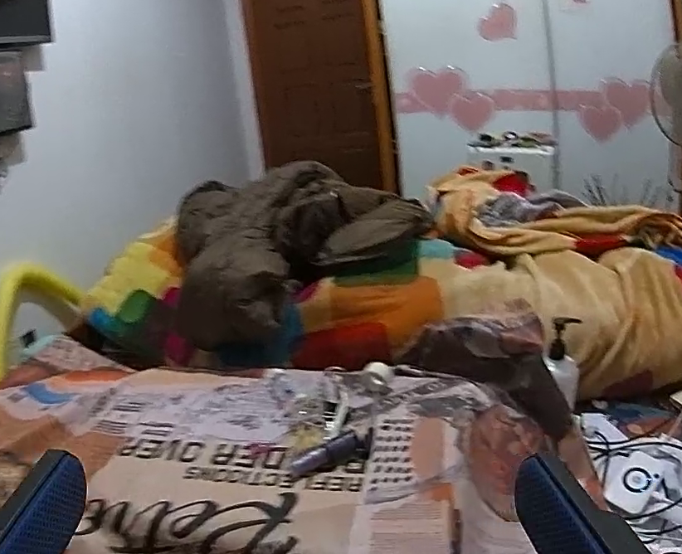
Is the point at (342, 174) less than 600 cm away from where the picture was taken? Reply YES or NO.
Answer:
YES
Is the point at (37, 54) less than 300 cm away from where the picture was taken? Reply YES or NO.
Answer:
YES
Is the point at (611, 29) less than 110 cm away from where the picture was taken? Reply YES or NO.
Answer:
NO
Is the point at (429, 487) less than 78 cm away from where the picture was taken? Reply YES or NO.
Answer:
YES
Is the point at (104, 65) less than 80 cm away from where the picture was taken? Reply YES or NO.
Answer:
NO
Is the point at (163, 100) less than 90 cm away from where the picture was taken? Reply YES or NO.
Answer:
NO
